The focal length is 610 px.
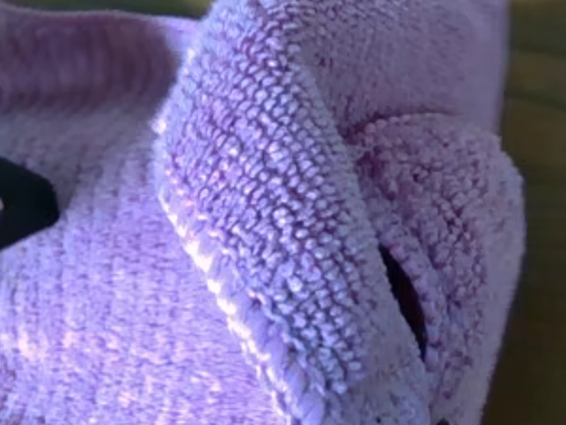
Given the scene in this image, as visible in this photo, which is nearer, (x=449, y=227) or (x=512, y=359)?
(x=449, y=227)

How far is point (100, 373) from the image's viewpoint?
19.1cm

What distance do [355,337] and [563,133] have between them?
106 millimetres

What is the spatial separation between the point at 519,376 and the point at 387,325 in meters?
0.087

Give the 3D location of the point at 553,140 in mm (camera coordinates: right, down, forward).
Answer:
(73, -20, 156)

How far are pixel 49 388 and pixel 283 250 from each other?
0.460 ft

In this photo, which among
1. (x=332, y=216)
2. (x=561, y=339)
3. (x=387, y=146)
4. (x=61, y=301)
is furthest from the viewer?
(x=61, y=301)

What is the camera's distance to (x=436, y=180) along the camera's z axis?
0.360 feet

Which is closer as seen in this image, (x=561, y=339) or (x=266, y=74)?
(x=266, y=74)

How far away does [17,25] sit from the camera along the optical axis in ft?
0.738

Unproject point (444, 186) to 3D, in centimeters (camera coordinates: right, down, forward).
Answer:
(3.0, -0.5, 11.0)

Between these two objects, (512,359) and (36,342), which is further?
(36,342)

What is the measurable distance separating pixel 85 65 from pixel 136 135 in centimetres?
3.6

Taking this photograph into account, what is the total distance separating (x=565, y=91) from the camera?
15.6cm

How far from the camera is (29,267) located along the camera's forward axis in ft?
0.660

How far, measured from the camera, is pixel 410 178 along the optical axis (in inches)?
4.31

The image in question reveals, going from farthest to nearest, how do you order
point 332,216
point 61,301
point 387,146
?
1. point 61,301
2. point 387,146
3. point 332,216

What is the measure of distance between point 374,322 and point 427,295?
0.073 feet

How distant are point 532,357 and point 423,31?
0.288 ft

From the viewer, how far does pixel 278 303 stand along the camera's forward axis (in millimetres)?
84

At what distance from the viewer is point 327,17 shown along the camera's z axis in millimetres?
107

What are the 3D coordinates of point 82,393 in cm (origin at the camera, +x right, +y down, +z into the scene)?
(-5.8, 5.4, 19.3)

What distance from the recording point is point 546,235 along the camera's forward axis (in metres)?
0.153
